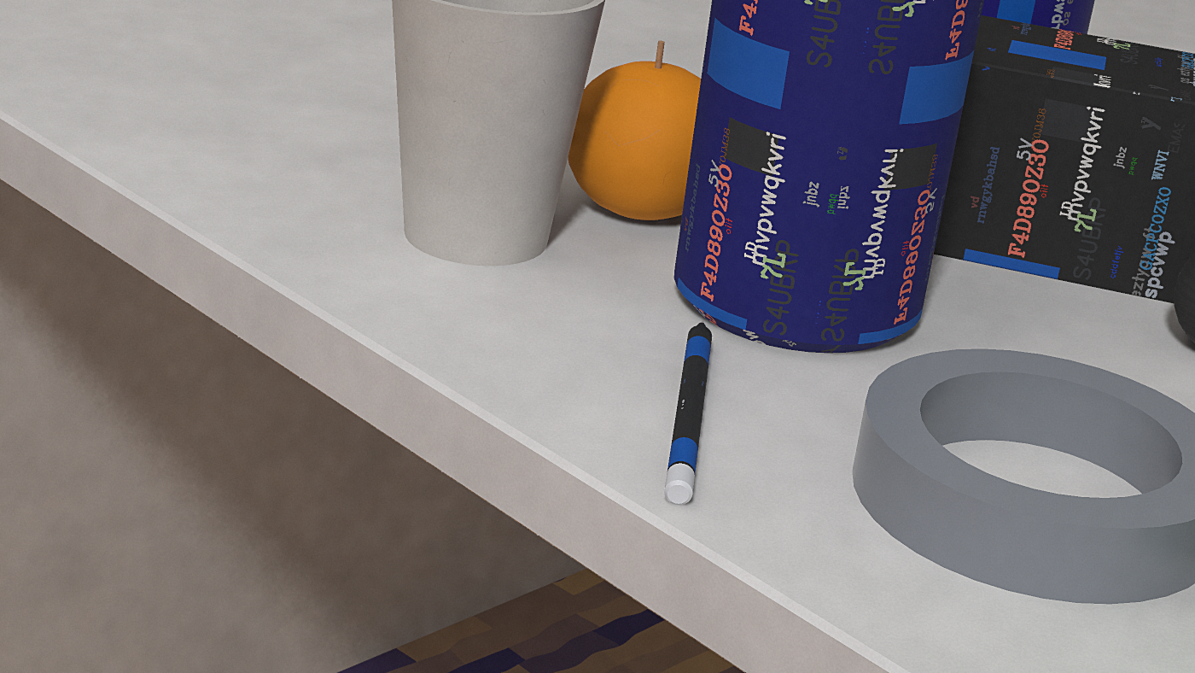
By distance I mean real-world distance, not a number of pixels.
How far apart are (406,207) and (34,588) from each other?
26.60 inches

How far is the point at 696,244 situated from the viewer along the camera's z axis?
2.163ft

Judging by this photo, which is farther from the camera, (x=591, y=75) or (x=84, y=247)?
(x=84, y=247)

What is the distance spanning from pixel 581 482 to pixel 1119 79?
28.3 cm

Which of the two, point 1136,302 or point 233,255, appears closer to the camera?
point 233,255

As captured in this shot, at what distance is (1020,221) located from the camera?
733 millimetres

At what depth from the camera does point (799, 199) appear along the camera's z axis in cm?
62.7

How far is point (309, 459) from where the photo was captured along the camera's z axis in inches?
54.94

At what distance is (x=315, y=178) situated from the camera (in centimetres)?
74.8

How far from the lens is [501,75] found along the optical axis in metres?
0.65

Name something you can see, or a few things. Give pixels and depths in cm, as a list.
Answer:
- pen (689, 417): 58.5 cm

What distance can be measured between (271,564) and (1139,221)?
84.2cm

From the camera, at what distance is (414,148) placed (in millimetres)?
678

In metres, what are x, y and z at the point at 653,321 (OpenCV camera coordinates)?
(0.019, -0.005, 0.663)

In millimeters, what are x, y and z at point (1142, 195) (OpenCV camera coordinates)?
(201, -52, 716)

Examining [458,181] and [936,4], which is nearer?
[936,4]

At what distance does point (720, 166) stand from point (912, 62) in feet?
0.24

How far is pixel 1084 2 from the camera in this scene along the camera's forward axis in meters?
0.81
